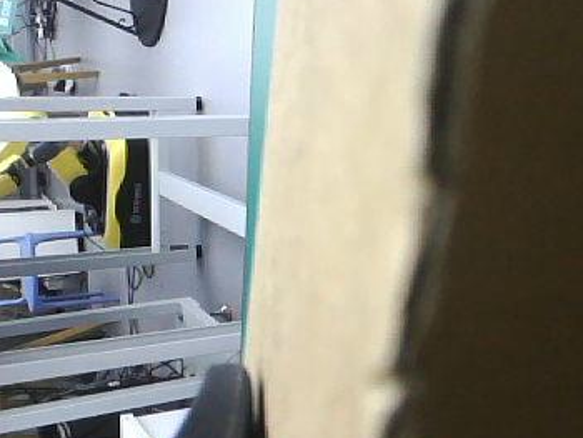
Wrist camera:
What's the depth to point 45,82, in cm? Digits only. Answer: 366.9
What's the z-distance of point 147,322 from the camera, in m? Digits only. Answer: 2.908
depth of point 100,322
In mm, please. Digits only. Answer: 2749
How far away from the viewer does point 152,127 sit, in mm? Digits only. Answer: 1871
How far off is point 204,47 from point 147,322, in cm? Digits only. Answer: 98.5
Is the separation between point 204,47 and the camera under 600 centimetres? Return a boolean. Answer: true
